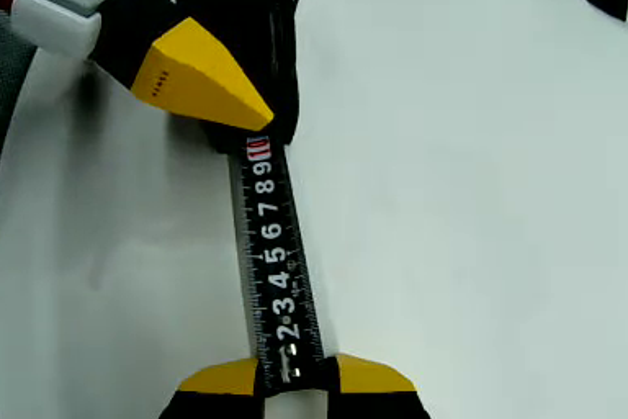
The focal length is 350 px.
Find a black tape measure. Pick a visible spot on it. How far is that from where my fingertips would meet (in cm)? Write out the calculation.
Where the fingertips would meet: pixel (306, 342), depth ≈ 12.5 cm
Black tape measure: pixel (277, 280), depth ≈ 11.7 cm
Forward = object depth - fingertip depth = 11.7 - 12.5 = -0.8 cm
Right of the fingertips ≈ -1.1 cm
Down from the fingertips ≈ -2.8 cm
Distance = √(forward² + right² + down²) = √((-0.8)² + (-1.1)² + (-2.8)²) = 3.1 cm
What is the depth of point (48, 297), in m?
0.13
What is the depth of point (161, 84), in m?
0.11
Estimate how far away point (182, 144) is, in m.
0.17
